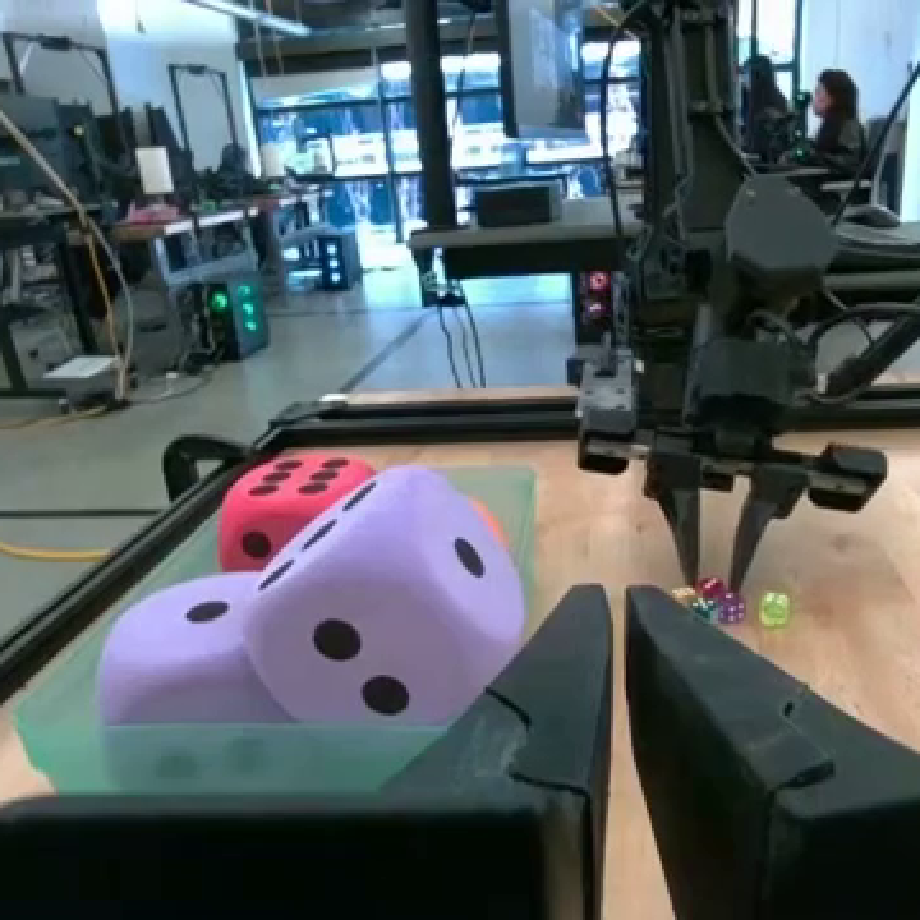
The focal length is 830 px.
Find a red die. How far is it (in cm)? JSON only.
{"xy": [292, 486], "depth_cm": 46.0}
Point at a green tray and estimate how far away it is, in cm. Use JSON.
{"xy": [139, 757], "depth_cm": 31.5}
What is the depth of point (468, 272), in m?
1.19
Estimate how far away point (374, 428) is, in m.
0.78
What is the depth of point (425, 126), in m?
1.16
